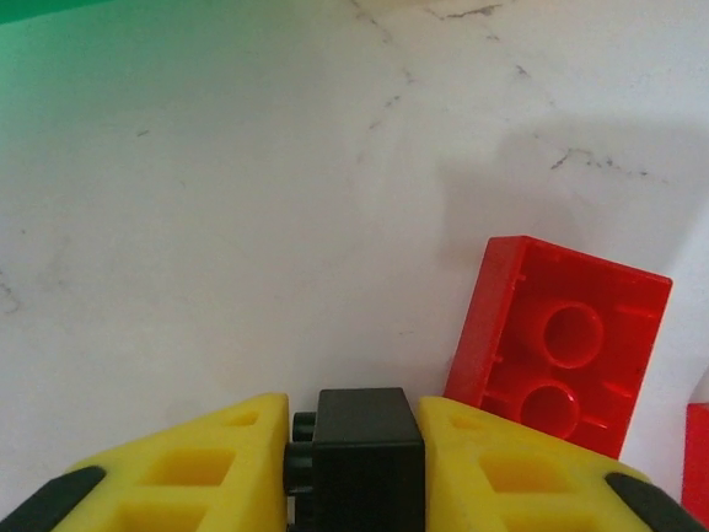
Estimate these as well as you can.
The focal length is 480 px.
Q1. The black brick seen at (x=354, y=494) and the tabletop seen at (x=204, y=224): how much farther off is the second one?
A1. Approximately 3.1 cm.

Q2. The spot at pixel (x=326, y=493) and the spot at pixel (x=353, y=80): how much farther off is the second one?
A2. Approximately 3.2 cm.

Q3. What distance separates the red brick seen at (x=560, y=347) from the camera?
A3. Approximately 9.5 cm.

